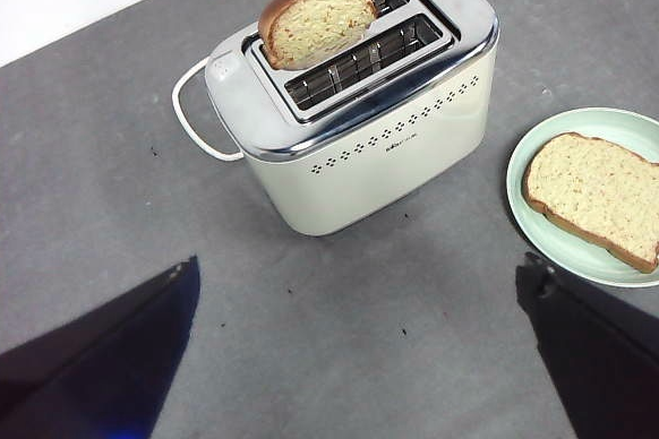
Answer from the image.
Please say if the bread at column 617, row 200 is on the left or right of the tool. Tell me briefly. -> Right, as far as I can tell.
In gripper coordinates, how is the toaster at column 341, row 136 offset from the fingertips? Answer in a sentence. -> The gripper should go 0.6 inches to the left, 1.9 inches down and 10.9 inches forward.
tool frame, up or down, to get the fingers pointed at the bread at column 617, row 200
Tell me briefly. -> It's down in the gripper's frame.
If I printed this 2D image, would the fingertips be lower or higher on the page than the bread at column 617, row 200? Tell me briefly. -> In the 2D image, the fingertips appear lower than the bread at column 617, row 200.
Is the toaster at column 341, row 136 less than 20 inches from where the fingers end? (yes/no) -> yes
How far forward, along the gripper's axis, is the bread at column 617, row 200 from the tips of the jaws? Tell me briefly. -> About 13.7 inches.
